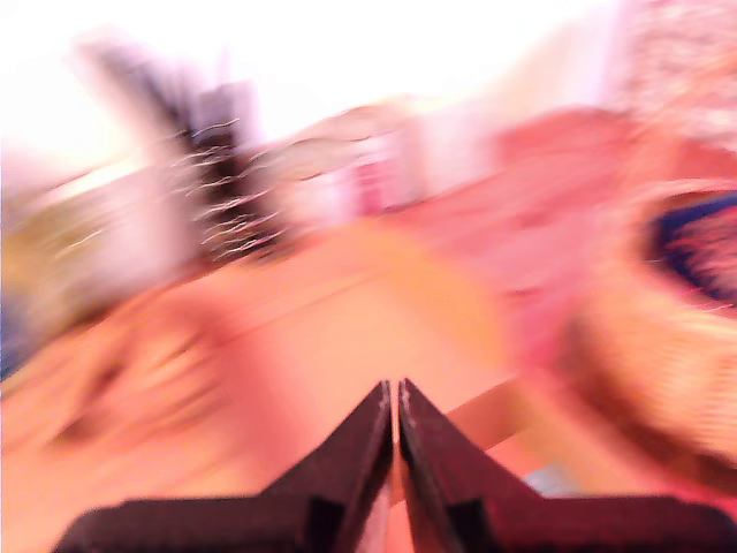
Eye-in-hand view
Q: depth of the spot at pixel x=468, y=32
In cm, please. Roughly is fine. Just the number.
A: 73
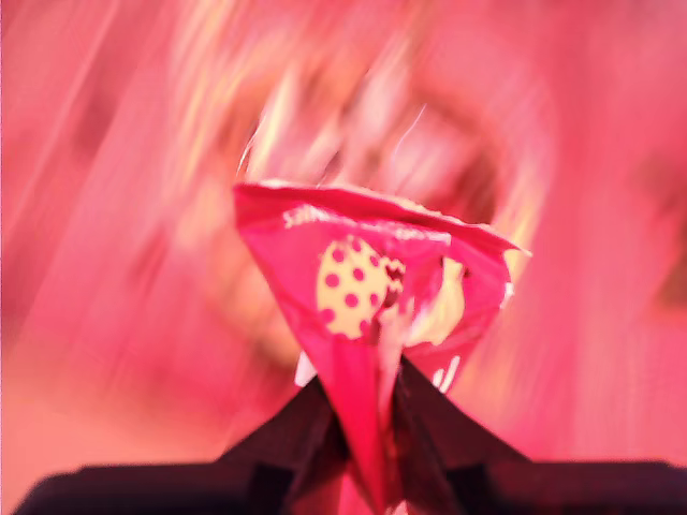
Q: depth of the spot at pixel x=470, y=442
In cm, please. Roughly is fine. Just the number.
A: 8
